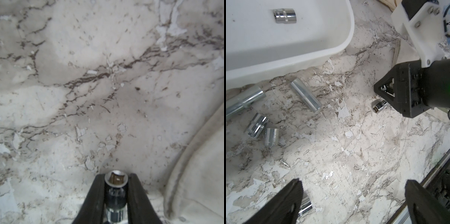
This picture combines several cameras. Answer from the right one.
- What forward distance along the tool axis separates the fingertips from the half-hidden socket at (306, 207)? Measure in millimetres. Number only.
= 31
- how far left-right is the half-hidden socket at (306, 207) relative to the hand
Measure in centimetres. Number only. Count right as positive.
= -6.0
